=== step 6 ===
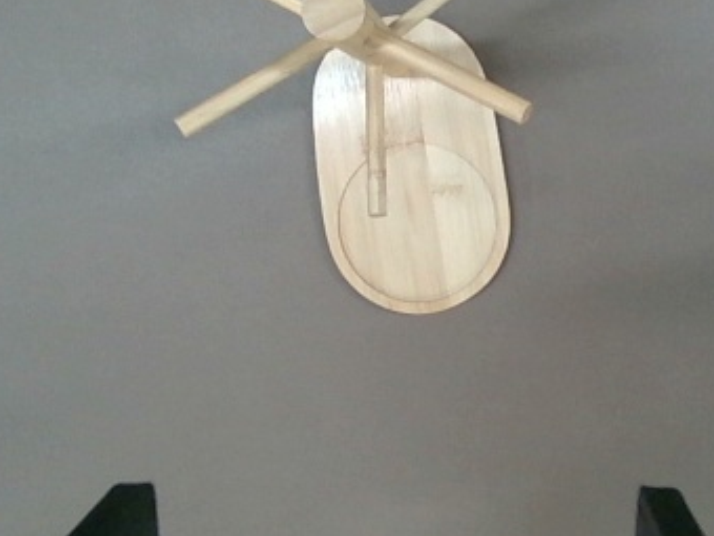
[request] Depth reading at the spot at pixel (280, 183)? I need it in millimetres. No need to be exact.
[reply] Roughly 622 mm.
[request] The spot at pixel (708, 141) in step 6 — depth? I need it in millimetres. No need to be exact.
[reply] Roughly 574 mm.
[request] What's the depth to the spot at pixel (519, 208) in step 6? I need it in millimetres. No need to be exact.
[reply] Roughly 601 mm.
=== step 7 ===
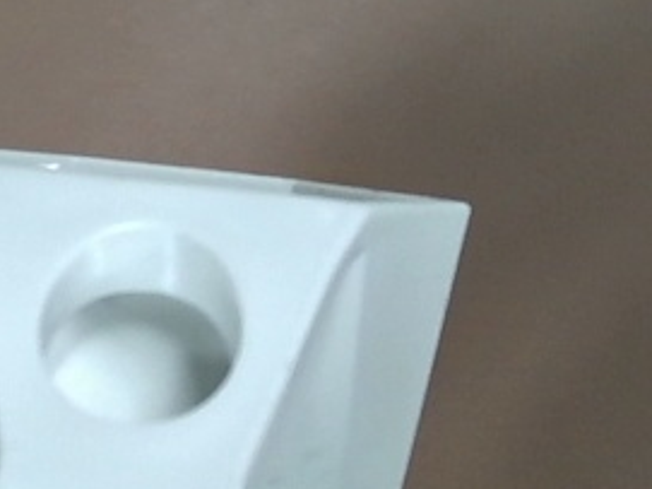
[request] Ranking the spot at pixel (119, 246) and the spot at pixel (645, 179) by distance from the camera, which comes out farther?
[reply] The spot at pixel (645, 179).
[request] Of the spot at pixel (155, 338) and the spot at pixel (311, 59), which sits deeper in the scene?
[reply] The spot at pixel (311, 59).
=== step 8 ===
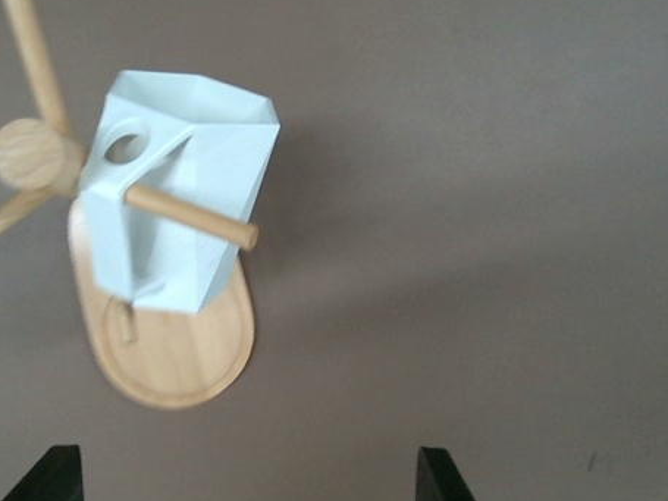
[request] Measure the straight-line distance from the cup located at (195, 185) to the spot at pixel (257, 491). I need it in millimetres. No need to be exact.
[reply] Roughly 367 mm.
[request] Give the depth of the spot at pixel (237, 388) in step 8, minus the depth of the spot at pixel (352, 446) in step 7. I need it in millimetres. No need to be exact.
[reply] 359 mm.
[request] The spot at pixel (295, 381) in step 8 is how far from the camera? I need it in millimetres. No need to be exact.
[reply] Roughly 509 mm.
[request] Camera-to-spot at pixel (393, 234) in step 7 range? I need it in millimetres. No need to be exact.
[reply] Roughly 137 mm.
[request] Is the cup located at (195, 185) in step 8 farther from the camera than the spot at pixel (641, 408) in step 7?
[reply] No.
